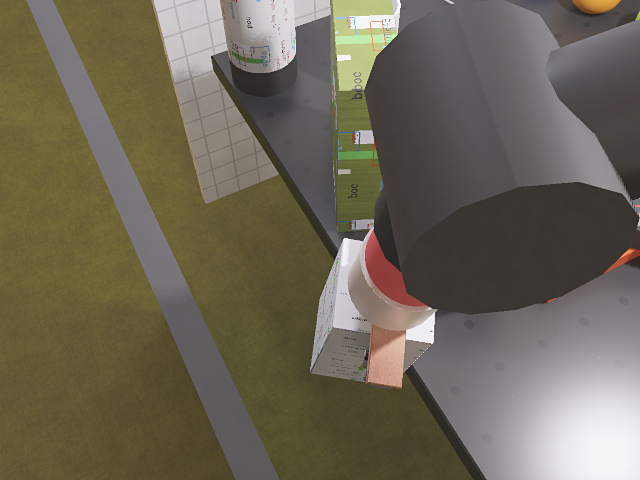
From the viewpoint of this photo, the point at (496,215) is 234 millimeters away.
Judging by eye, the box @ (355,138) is 620 millimeters from the camera.
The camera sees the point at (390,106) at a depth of 277 millimeters.
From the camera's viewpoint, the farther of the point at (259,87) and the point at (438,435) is the point at (438,435).
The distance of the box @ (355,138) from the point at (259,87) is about 279 millimeters.
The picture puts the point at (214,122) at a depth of 1365 millimeters.
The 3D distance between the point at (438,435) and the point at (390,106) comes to 1061 millimeters.
